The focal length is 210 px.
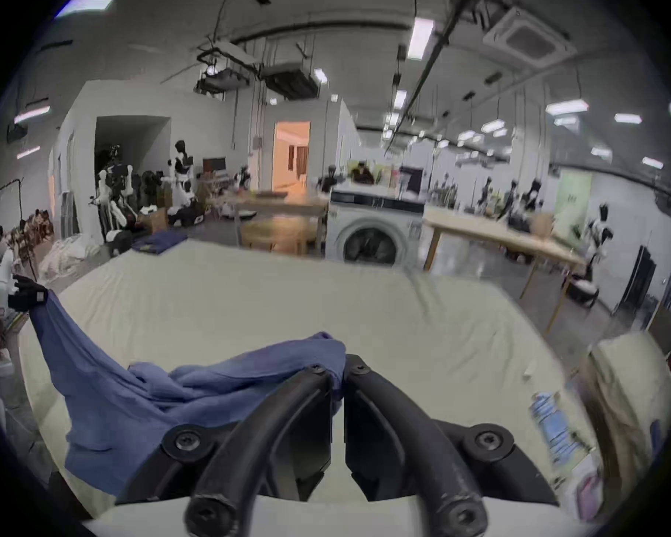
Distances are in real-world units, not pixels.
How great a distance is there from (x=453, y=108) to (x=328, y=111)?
483.0 cm

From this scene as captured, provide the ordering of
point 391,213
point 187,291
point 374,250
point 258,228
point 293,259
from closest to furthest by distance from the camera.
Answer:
point 187,291 → point 293,259 → point 391,213 → point 374,250 → point 258,228

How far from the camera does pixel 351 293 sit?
0.718 meters

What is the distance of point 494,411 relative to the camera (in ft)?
0.994

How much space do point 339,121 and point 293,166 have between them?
1926mm

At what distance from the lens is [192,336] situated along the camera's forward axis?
1.469 feet

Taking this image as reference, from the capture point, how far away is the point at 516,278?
92.59 inches

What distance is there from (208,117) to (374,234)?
5755 mm

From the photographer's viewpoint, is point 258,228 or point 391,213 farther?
point 258,228

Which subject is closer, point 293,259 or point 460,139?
point 293,259

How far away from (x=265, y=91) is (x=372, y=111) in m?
3.731

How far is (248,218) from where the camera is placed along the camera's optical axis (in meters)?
3.756

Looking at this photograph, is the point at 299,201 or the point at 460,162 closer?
the point at 299,201

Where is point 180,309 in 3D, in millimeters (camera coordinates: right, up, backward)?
(-475, -128, -525)

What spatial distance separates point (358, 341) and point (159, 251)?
1.034 meters

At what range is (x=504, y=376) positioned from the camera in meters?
0.383

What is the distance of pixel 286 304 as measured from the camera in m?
0.629

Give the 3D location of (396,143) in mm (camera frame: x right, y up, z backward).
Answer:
(2216, 4540, -6587)

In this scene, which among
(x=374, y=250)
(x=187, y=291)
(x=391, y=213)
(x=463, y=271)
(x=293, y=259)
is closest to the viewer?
(x=187, y=291)

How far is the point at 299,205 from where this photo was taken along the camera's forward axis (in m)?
1.335

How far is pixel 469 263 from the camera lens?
2813 millimetres

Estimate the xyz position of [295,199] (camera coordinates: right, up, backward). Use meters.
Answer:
(-0.299, 0.512, -1.490)

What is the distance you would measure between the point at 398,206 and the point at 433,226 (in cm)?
24.7
